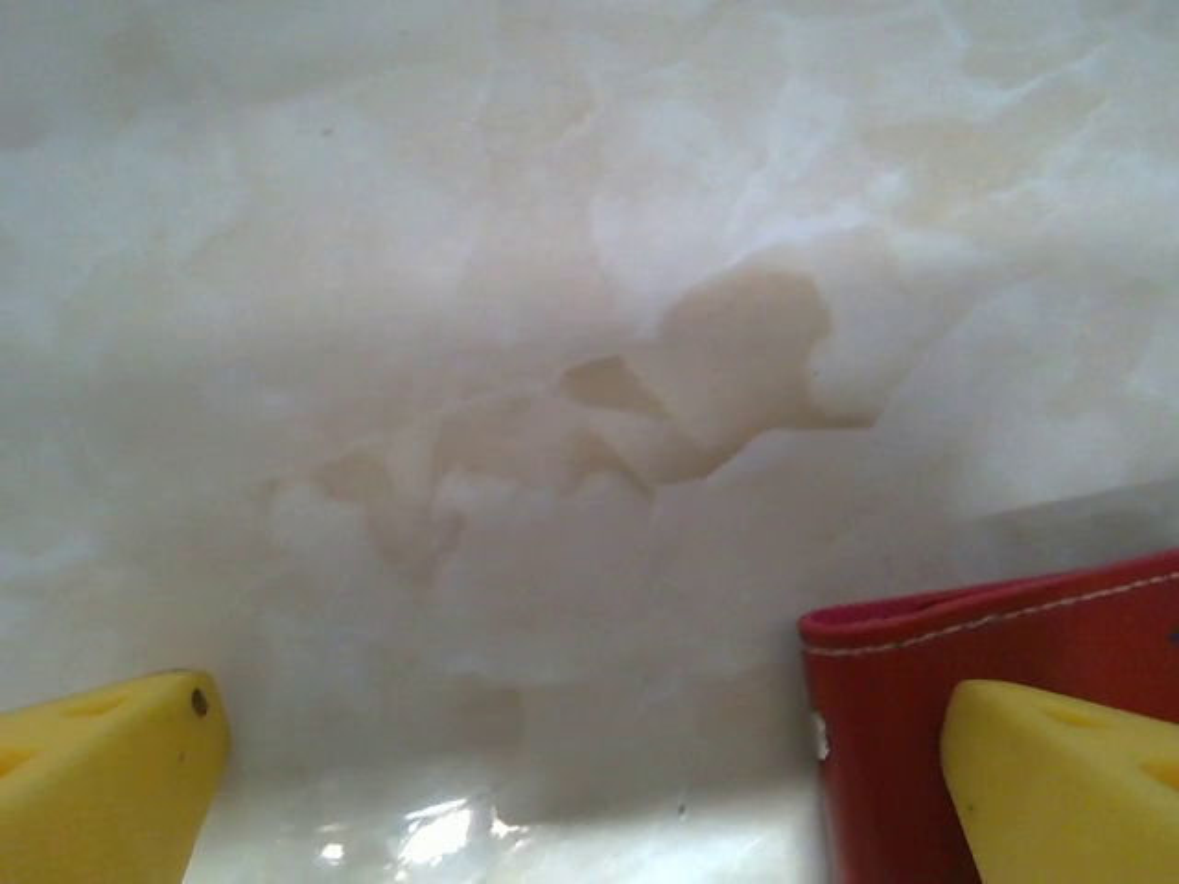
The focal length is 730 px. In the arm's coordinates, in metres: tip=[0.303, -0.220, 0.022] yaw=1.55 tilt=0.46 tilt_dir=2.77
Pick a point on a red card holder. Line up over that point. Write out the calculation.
Red card holder: at (1082, 634)
Where the gripper would land: (572, 686)
Offset right in the picture ≈ 0.069 m
Offset up in the picture ≈ 0.008 m
Picture right, in the arm's axes = (cos(yaw), sin(yaw)) = (cos(1.55), sin(1.55)) = (0.021, 1.000)
Picture up, in the arm's axes = (-sin(yaw), cos(yaw)) = (-1.000, 0.021)
Move = offset right × picture right + offset up × picture up = 0.069 × (0.021, 1.000) + 0.008 × (-1.000, 0.021) = (-0.007, 0.069) m
New position = tip + move = (0.303, -0.220) + (-0.007, 0.069) = (0.296, -0.151) m
Distance to move = √((-0.007)² + 0.069²) = 0.069 m
Lined up before the move (within 0.02 m)? 0.069 ≥ 0.02, so no
